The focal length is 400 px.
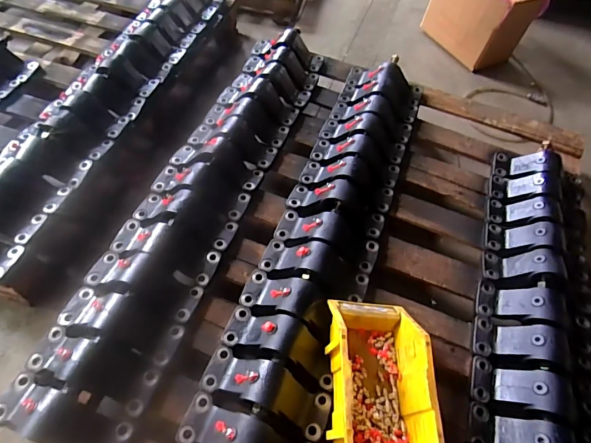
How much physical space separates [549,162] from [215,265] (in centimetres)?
83.5

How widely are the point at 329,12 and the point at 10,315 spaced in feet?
5.15

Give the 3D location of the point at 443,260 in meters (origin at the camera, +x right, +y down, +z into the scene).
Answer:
(0.327, 0.084, 0.894)

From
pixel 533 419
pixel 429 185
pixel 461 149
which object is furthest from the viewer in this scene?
pixel 461 149

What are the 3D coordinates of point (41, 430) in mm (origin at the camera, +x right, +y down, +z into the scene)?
(-371, 305, 582)

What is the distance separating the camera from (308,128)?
1127 mm

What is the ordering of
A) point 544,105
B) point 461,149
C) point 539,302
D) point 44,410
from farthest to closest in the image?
point 544,105 > point 461,149 > point 539,302 > point 44,410

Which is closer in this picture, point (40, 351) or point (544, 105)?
point (40, 351)

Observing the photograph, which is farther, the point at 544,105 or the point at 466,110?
the point at 544,105

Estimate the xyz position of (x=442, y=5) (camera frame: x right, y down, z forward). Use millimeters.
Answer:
(539, -793, 1449)

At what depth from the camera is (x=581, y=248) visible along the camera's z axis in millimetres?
932

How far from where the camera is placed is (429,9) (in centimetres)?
151.7

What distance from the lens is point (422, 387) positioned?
65.3cm

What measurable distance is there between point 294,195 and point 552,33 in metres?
1.59

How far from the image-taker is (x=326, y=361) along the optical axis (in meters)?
0.73

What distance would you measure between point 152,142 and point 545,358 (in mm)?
1068

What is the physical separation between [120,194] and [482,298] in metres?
0.92

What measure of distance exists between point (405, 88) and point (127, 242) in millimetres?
866

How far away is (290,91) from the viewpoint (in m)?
1.13

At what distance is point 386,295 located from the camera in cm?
84.5

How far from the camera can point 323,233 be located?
0.82 metres

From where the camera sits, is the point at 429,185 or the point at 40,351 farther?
the point at 429,185

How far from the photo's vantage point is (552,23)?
5.907ft
